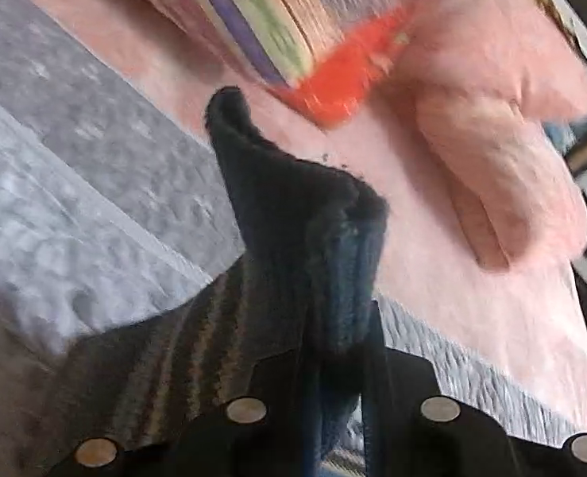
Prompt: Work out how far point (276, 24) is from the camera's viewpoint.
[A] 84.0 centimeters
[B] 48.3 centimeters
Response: [B] 48.3 centimeters

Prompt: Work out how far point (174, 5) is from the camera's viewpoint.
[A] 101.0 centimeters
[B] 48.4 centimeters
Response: [B] 48.4 centimeters

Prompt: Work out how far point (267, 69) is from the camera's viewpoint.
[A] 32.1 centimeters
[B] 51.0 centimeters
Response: [B] 51.0 centimeters

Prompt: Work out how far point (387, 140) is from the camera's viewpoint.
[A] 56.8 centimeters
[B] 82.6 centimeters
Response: [B] 82.6 centimeters

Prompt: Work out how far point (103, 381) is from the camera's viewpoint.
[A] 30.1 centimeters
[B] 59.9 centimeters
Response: [A] 30.1 centimeters

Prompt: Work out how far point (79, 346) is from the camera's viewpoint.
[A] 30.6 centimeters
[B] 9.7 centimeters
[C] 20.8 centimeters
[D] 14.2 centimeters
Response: [A] 30.6 centimeters

